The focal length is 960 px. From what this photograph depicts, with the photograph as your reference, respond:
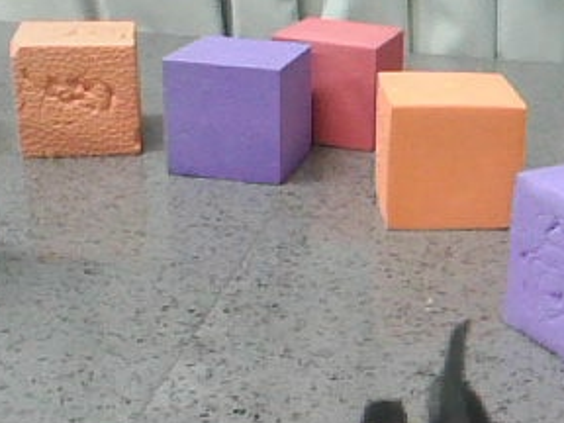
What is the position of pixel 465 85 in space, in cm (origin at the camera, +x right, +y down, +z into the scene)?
(8.5, -5.9, 44.4)

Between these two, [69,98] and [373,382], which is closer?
[373,382]

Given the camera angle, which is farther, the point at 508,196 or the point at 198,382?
the point at 508,196

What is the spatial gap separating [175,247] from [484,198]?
0.451ft

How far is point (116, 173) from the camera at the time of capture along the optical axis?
50.2 cm

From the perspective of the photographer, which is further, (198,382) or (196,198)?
(196,198)

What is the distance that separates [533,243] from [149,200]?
20.5 centimetres

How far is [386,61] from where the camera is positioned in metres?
0.532

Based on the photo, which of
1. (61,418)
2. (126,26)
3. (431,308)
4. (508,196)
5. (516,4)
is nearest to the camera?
(61,418)

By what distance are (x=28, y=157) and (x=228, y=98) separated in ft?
0.386

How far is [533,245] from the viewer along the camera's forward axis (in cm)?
32.9

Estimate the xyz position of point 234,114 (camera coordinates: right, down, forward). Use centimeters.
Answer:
(-2.3, -4.7, 47.8)

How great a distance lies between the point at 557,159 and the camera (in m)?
0.530

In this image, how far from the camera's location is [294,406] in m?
0.305

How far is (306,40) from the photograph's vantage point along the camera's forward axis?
527 millimetres

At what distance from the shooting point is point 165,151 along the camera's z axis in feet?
1.748

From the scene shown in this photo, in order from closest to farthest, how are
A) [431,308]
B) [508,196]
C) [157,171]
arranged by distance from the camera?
[431,308] < [508,196] < [157,171]

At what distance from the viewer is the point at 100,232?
434 mm

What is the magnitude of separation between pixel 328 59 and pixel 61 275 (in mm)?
202

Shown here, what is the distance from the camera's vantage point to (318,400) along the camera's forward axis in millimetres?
309

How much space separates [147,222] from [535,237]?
0.620 feet

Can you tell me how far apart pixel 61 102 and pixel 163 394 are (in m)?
0.240

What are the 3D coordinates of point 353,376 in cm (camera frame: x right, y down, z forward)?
(2.4, 5.5, 32.0)
